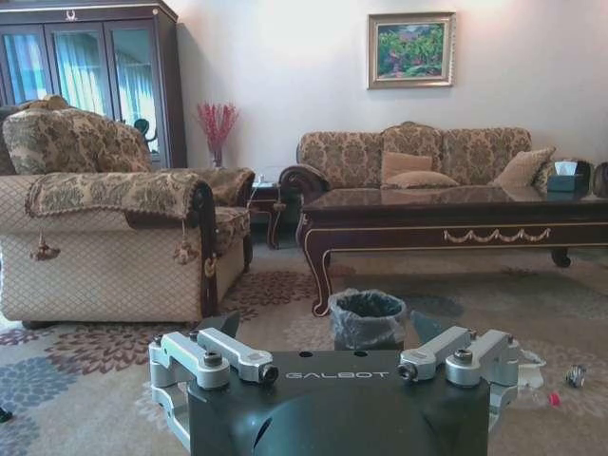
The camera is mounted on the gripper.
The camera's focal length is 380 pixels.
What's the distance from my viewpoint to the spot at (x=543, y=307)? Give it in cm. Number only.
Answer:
176.9
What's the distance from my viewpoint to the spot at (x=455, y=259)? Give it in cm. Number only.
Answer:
261.8
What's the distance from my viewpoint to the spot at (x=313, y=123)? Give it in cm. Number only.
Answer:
368.2
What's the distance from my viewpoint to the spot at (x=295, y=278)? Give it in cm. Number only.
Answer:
230.9
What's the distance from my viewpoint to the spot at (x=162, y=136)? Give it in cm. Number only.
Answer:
336.8
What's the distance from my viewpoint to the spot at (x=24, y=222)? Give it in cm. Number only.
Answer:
141.6
